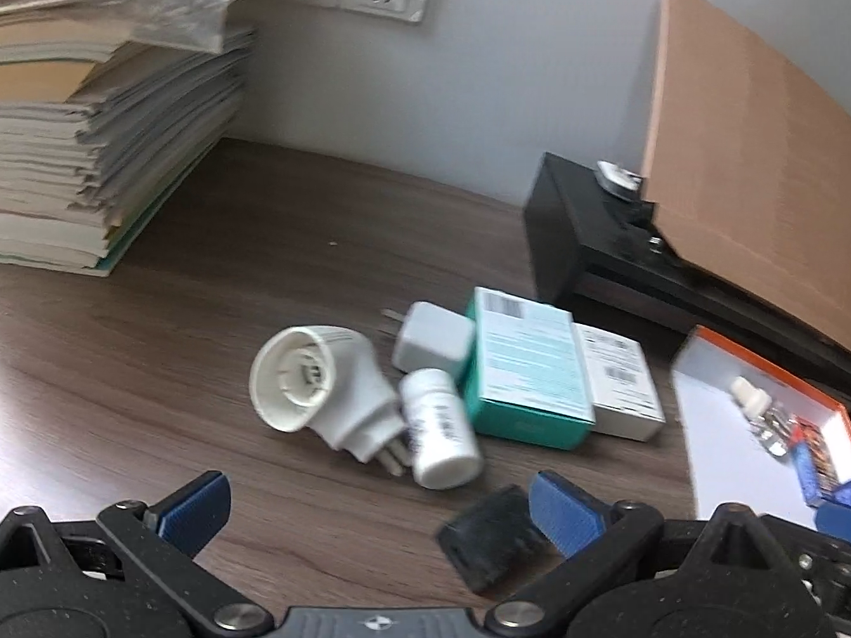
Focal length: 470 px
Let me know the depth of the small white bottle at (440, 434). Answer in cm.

21.8 centimetres.

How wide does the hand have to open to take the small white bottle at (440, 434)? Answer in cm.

3.0 centimetres.

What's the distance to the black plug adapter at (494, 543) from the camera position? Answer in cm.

19.5 centimetres.

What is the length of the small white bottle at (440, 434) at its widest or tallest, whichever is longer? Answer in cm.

6.2 centimetres.

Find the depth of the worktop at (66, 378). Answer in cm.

22.5 centimetres.

